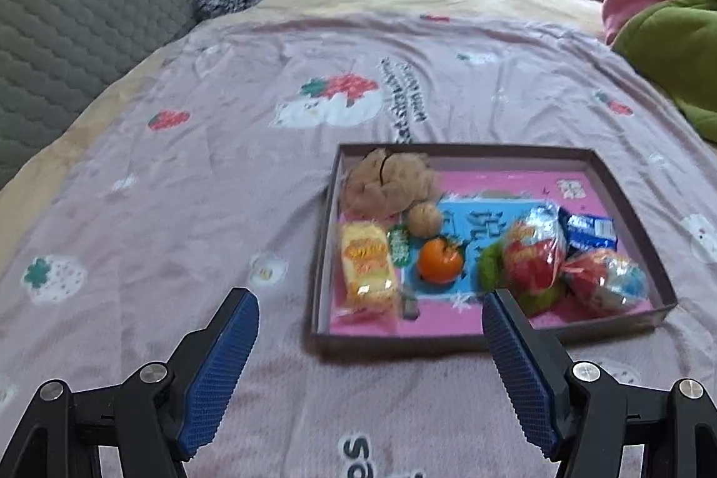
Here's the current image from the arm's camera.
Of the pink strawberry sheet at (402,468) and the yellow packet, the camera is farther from the yellow packet.
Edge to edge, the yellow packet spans 39 mm.
